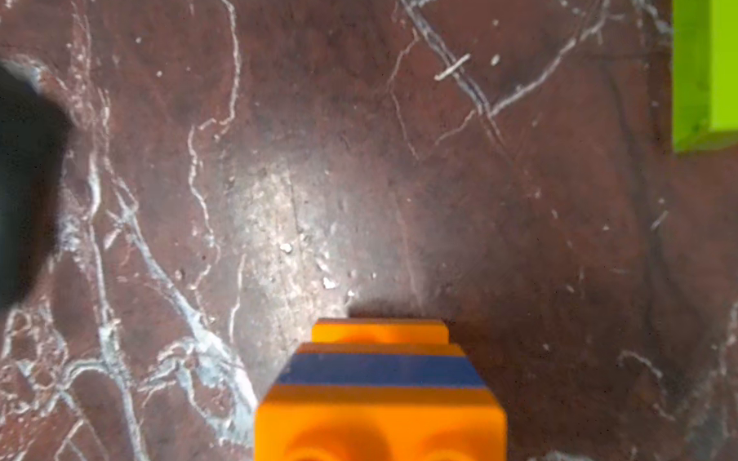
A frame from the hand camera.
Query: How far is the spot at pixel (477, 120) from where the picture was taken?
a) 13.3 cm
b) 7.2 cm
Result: a
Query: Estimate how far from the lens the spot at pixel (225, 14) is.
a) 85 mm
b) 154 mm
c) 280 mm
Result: b
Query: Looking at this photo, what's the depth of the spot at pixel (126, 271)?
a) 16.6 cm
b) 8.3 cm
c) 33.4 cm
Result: a
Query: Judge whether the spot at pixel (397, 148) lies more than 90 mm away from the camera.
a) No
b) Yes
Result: b
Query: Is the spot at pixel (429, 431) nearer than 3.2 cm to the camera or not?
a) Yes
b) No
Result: b
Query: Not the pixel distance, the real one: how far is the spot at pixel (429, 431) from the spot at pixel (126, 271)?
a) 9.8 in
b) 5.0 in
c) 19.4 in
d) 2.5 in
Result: b
